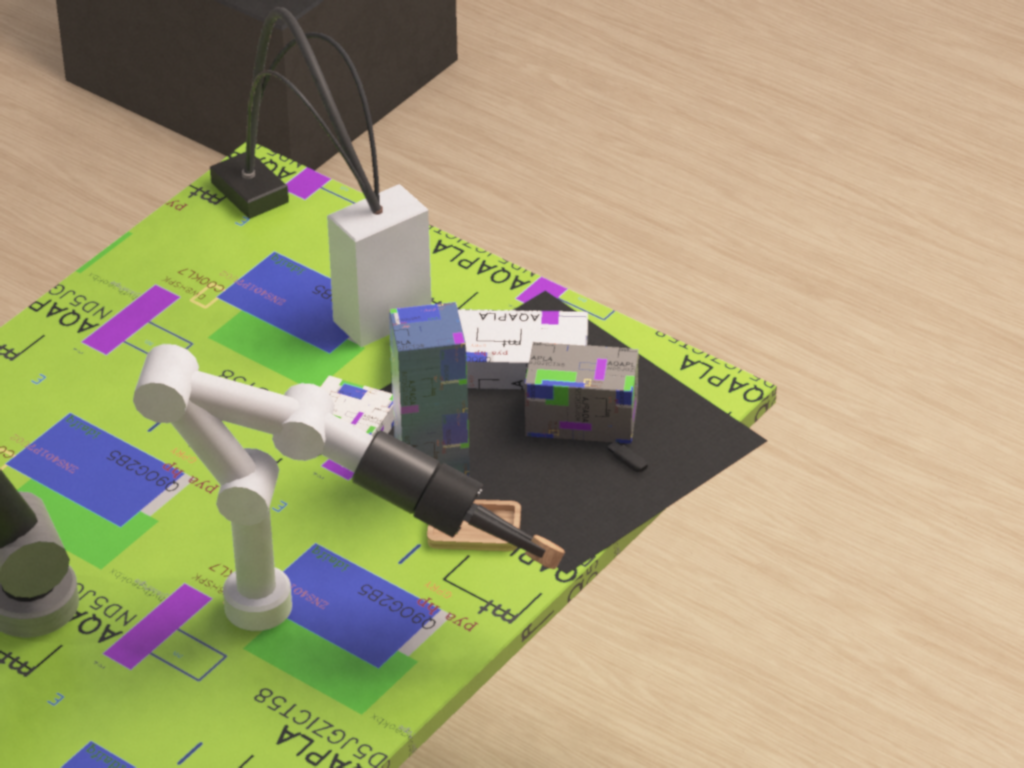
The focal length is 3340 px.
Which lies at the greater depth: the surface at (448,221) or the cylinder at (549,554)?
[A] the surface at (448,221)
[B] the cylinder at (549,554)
[A] the surface at (448,221)
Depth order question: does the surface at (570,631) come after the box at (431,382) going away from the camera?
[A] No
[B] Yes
[B] Yes
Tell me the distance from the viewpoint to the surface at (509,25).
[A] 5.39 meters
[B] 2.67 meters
[A] 5.39 meters
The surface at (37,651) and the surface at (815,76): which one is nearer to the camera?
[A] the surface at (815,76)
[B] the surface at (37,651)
[B] the surface at (37,651)
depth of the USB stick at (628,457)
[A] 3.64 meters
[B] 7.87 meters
[A] 3.64 meters
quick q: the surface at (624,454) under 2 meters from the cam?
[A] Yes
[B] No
[B] No
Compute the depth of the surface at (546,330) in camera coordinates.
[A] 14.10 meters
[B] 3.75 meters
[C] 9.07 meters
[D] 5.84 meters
[B] 3.75 meters
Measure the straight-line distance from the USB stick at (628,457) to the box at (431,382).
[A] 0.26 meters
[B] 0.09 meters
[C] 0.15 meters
[A] 0.26 meters
